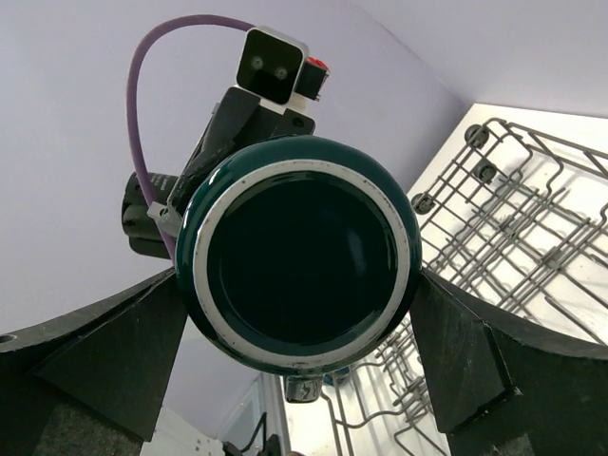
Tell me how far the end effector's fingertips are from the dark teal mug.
About 2.9 centimeters
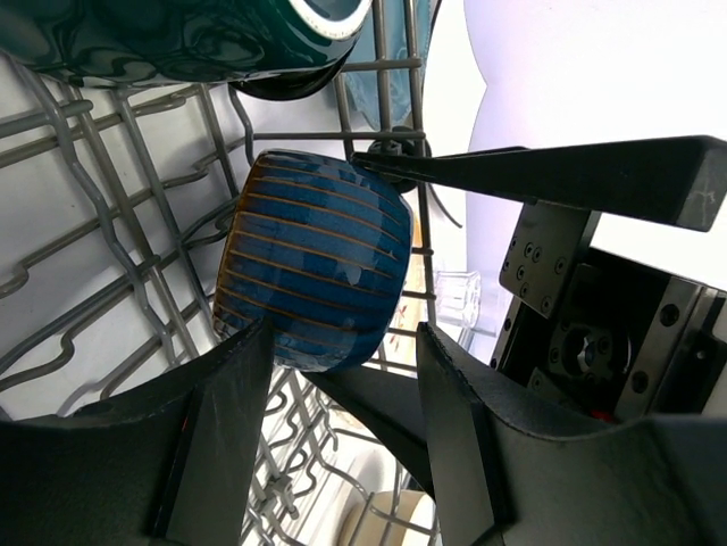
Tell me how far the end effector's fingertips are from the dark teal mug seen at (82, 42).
About 10.8 centimeters
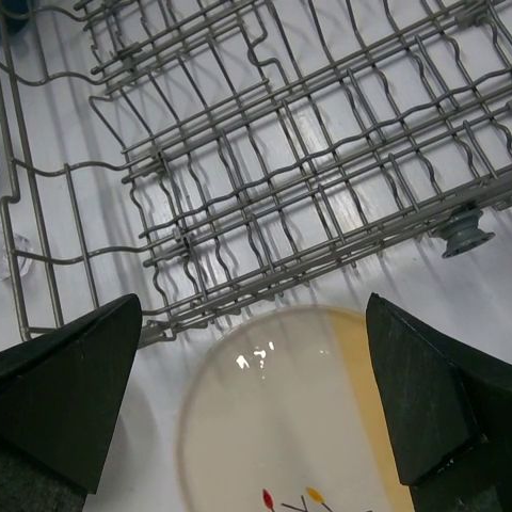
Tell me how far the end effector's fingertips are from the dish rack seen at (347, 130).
About 23.8 centimeters
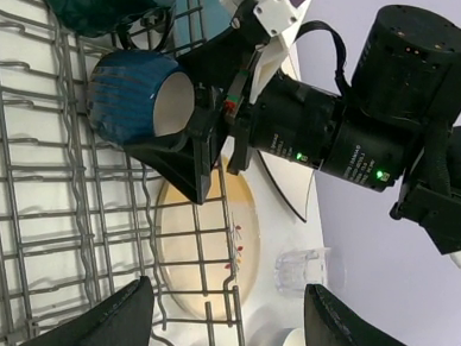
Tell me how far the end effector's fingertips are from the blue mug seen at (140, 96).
About 25.5 centimeters
